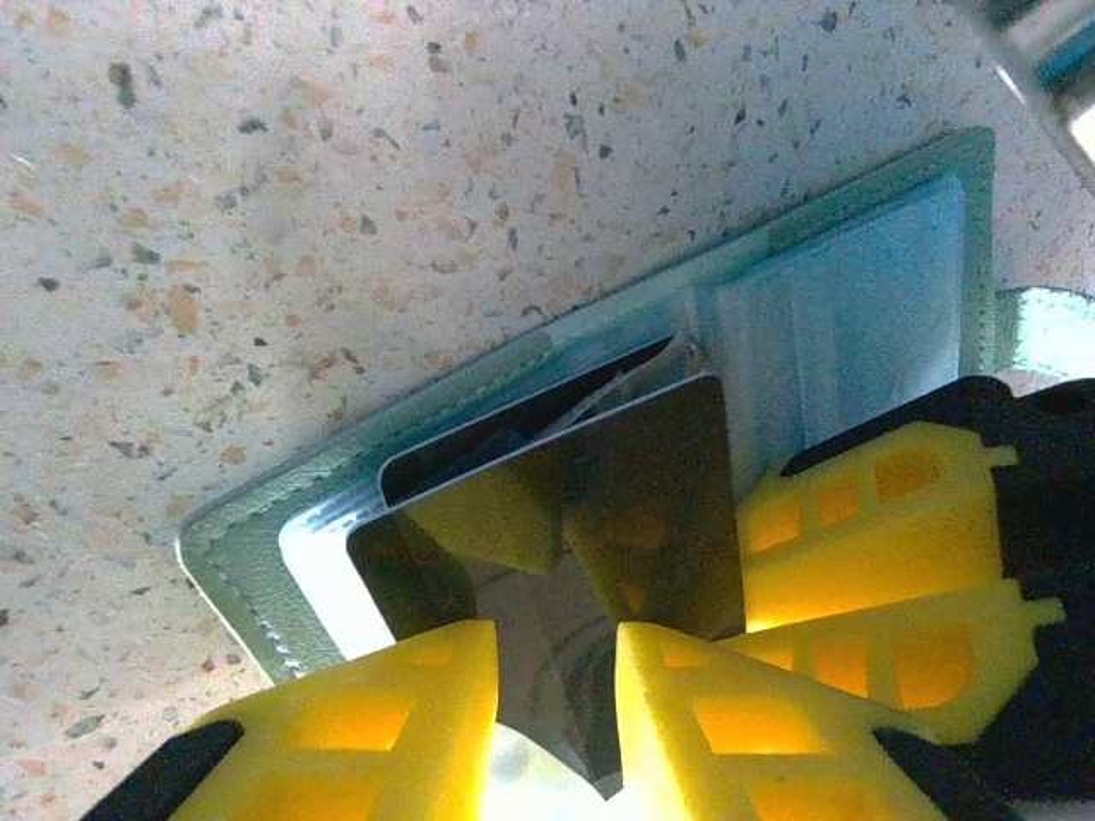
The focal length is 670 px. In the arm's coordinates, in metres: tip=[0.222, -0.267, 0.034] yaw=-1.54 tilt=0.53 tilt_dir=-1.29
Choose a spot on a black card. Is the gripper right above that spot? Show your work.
Black card: pixel (599, 496)
Going straight down, the gripper lands at: (546, 642)
Error right in the picture ≈ 0.009 m
Error up in the picture ≈ 0.022 m
Picture right, in the arm's axes = (cos(yaw), sin(yaw)) = (cos(-1.54), sin(-1.54)) = (0.031, -1.000)
Picture up, in the arm's axes = (-sin(yaw), cos(yaw)) = (1.000, 0.031)
Move = error right × picture right + error up × picture up = 0.009 × (0.031, -1.000) + 0.022 × (1.000, 0.031) = (0.022, -0.008) m
Goal = tip + move = (0.222, -0.267) + (0.022, -0.008) = (0.244, -0.275) m
Distance to move = √(0.022² + (-0.008)²) = 0.023 m
Lined up (within 0.02 m)? 0.023 ≥ 0.02, so no
